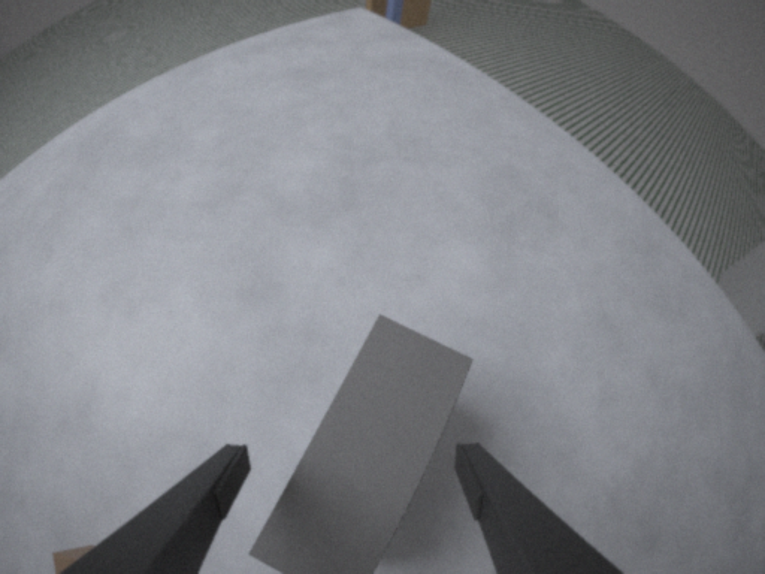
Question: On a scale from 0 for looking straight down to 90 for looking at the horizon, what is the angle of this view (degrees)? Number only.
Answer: 27

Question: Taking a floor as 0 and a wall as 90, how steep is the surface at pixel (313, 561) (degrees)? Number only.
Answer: 0

